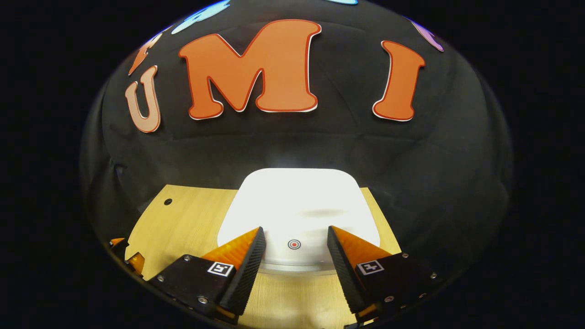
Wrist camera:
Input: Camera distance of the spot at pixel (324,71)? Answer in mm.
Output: The spot at pixel (324,71) sits about 267 millimetres away.
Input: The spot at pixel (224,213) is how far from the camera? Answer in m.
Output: Roughly 0.538 metres.
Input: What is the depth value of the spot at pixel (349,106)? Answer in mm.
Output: Maybe 335 millimetres.
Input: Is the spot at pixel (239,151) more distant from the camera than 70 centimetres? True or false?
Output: false
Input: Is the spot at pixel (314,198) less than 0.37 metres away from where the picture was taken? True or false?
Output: true
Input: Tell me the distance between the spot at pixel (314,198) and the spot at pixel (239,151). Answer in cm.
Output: It comes to 32.4 centimetres.
